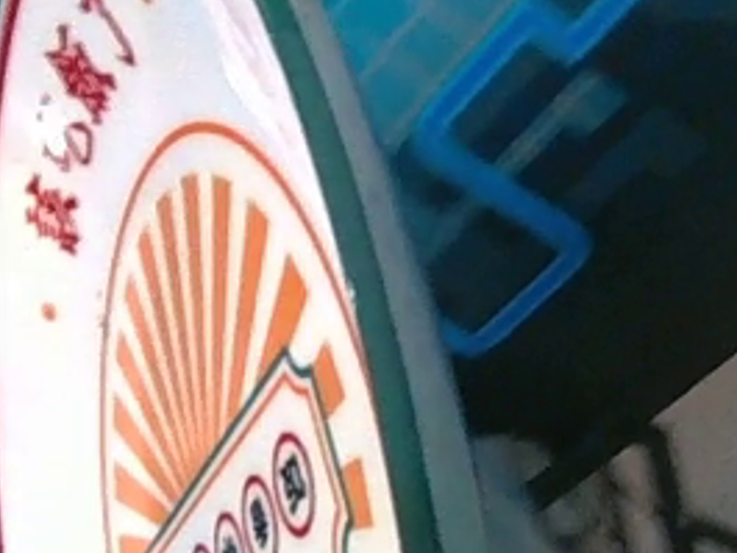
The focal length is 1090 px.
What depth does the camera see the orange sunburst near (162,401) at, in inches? roughly 7.2 inches
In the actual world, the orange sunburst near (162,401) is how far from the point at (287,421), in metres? roughly 0.052 metres
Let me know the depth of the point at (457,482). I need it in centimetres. roughly 7.0 centimetres
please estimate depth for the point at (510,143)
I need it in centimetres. roughly 63.8 centimetres
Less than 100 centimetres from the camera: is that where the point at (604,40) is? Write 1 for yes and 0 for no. 1
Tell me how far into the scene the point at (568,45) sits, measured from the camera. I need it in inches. roughly 23.4 inches
